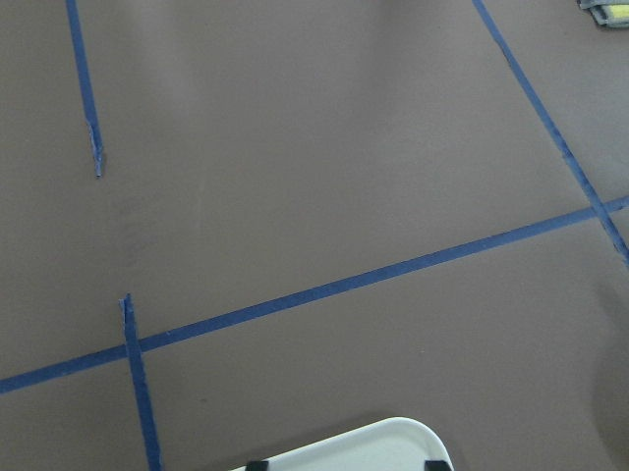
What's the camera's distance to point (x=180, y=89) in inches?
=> 16.3
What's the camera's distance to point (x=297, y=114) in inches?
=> 16.3
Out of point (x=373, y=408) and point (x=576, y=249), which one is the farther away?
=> point (x=576, y=249)
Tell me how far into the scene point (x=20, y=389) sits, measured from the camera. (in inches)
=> 12.7
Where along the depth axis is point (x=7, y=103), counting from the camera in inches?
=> 15.8
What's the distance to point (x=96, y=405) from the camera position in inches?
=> 12.6
